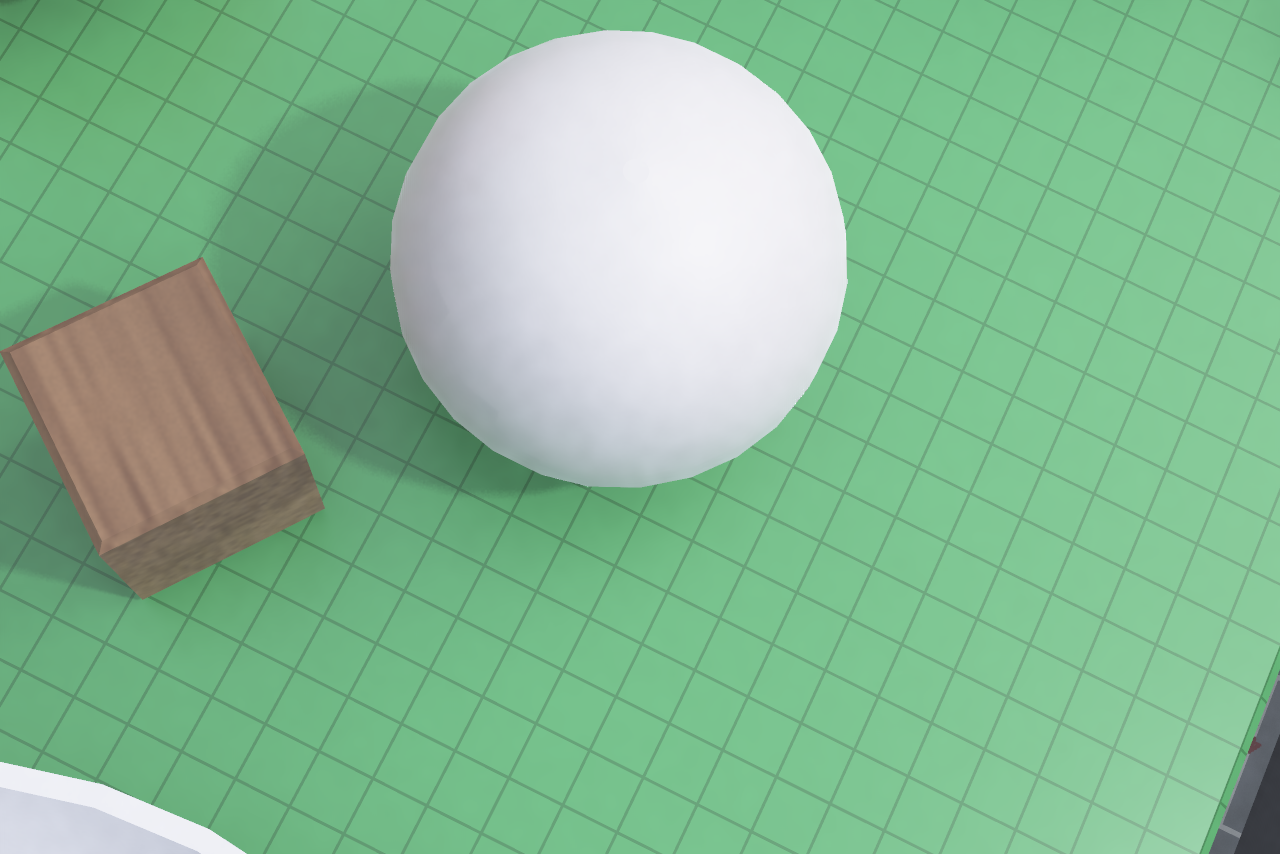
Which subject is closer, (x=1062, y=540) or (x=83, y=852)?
(x=83, y=852)

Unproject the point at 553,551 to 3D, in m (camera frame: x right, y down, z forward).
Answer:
(-0.014, 0.020, 0.299)

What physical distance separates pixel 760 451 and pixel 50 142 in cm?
12.7

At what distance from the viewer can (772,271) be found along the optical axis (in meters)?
0.25

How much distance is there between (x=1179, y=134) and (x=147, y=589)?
0.619 ft

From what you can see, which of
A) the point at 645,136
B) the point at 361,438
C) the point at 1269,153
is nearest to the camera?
the point at 645,136

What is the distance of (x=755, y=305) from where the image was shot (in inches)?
9.88

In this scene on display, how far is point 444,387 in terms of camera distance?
265 mm

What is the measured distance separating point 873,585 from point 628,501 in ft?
0.14

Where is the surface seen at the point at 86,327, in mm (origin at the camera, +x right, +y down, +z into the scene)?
(-78, -14, 266)

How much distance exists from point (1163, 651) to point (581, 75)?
0.436 ft

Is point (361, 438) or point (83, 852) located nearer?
point (83, 852)

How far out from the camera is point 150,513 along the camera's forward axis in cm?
25.9

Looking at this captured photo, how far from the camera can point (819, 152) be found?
10.65 inches

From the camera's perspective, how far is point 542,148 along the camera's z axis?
248mm

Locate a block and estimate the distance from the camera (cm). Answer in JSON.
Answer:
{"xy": [164, 429], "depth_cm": 26.3}

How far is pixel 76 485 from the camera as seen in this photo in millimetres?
260

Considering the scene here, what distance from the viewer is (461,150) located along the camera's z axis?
0.838 ft
